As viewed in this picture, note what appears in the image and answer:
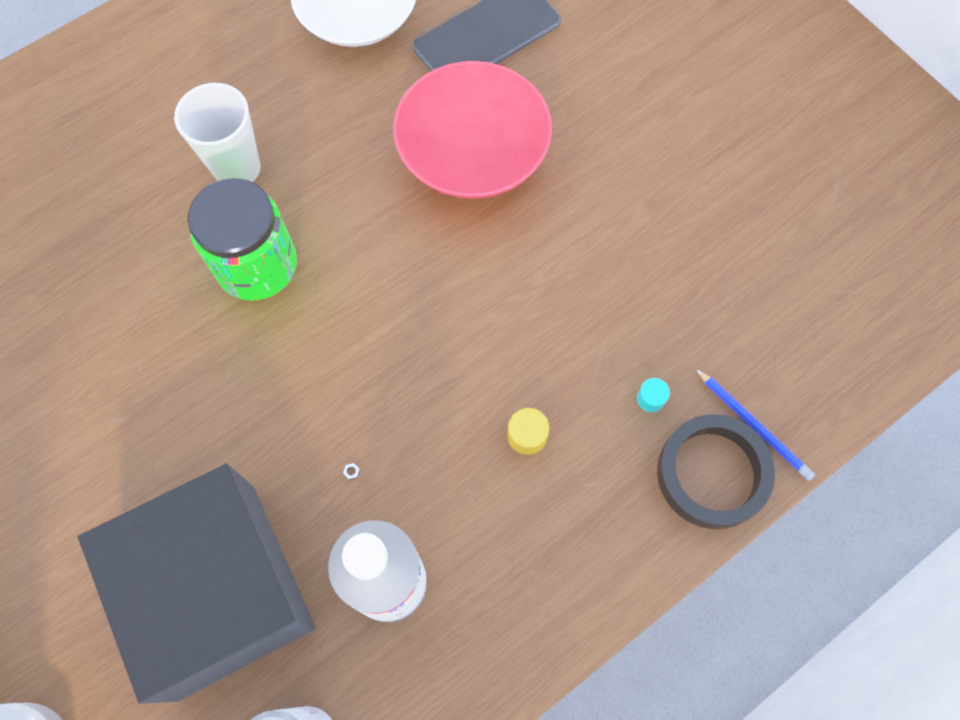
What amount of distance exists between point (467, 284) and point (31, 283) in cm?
43.1

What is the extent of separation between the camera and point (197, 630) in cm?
68.2

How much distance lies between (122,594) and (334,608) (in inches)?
6.96

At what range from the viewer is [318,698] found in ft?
2.474

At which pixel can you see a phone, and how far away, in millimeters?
(486, 32), 979 millimeters

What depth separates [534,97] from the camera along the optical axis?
2.990ft

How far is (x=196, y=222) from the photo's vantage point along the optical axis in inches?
31.16

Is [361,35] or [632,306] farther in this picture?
[361,35]

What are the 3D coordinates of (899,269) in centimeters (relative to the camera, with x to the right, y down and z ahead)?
(41.7, -9.0, 89.0)

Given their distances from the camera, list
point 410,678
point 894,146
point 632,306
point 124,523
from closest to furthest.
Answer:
point 124,523
point 410,678
point 632,306
point 894,146

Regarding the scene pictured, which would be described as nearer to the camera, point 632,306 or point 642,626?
point 642,626

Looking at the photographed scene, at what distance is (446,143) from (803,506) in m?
0.914

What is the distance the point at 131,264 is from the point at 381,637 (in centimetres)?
44.2

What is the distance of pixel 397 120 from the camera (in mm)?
896

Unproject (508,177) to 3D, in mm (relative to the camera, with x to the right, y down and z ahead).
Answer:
(29, -186, 913)

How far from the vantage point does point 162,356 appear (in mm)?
859

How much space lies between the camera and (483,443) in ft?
2.721

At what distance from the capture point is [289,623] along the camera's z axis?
684mm

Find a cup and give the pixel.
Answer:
(217, 122)
